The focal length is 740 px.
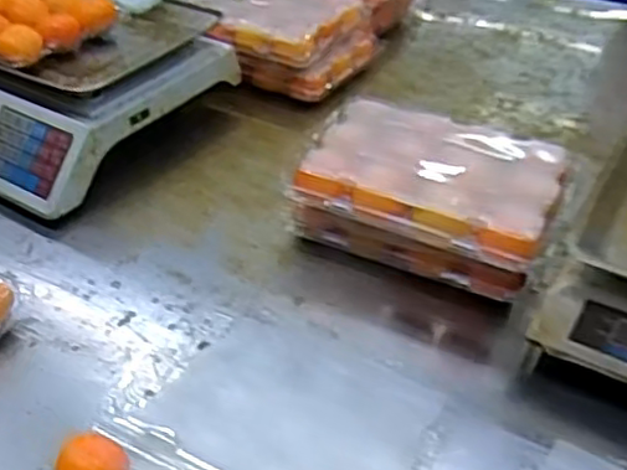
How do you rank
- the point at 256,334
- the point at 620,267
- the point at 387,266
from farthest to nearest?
the point at 387,266 > the point at 256,334 > the point at 620,267

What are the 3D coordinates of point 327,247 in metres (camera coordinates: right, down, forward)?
(0.008, 0.014, 0.717)

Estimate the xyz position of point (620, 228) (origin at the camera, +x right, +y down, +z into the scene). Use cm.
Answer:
(21.7, 0.0, 60.9)

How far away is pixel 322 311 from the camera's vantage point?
655 millimetres

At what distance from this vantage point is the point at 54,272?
0.654 metres

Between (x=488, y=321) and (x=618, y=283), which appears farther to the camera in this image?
(x=488, y=321)

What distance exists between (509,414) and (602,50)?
699 millimetres

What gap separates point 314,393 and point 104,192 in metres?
0.332

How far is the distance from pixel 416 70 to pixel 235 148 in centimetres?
31.7

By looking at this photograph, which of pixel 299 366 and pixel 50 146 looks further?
pixel 50 146

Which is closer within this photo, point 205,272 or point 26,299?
point 26,299

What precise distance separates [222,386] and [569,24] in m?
0.868

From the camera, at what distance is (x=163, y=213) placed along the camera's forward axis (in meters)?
0.745

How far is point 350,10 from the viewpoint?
0.967m

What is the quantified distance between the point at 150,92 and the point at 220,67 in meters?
0.115

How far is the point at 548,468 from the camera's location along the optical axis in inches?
21.04

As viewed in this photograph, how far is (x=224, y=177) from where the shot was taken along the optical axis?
79.9 centimetres

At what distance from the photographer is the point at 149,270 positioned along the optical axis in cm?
67.1

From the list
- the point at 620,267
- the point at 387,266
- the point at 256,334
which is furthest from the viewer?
the point at 387,266

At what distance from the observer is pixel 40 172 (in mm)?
702

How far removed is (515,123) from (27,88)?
557mm

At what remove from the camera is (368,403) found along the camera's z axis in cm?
56.4

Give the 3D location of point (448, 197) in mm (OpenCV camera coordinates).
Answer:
(104, -27, 652)
